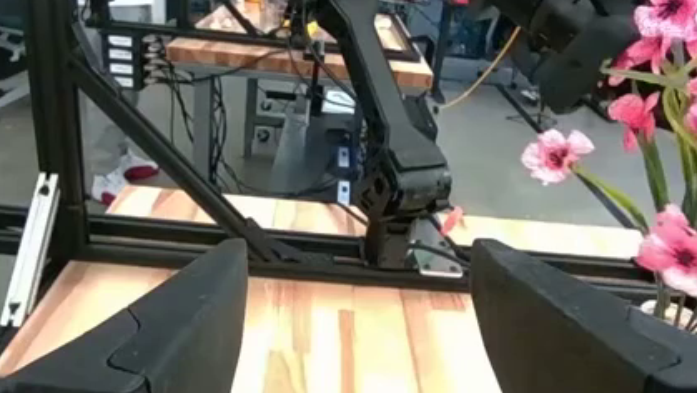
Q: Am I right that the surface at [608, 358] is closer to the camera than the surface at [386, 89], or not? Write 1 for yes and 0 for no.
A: 1
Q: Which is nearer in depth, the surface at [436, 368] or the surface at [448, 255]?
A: the surface at [436, 368]
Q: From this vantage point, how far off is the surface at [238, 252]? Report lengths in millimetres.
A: 98 mm
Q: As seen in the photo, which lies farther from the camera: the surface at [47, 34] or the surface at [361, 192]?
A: the surface at [361, 192]
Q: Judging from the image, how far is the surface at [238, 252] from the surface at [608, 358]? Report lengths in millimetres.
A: 60 mm
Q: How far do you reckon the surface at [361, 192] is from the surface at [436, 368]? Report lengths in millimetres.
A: 200 mm
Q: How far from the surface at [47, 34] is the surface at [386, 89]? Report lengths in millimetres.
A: 343 mm
